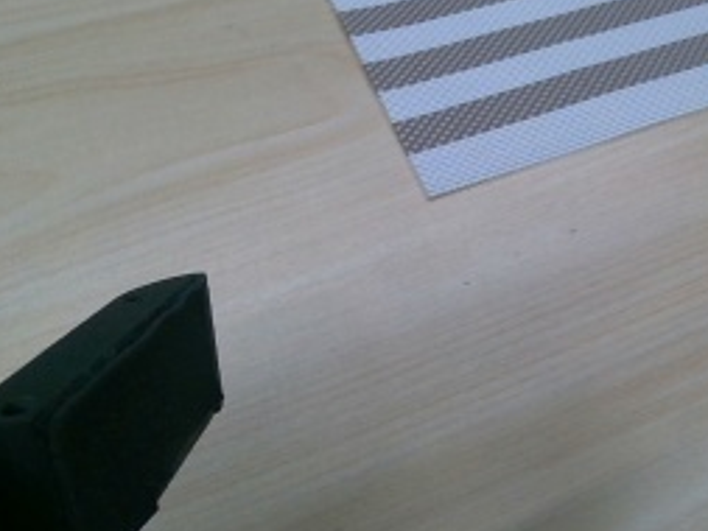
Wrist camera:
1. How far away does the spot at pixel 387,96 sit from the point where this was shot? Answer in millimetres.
169 millimetres.
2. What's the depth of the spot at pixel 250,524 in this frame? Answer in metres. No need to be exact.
0.12 metres.
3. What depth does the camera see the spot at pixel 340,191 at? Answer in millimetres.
155 millimetres.
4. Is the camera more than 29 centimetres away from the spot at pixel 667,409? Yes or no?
No.
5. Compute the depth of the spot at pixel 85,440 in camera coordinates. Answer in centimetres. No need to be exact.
7 centimetres.
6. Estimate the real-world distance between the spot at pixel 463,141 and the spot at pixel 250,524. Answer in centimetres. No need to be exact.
10 centimetres.
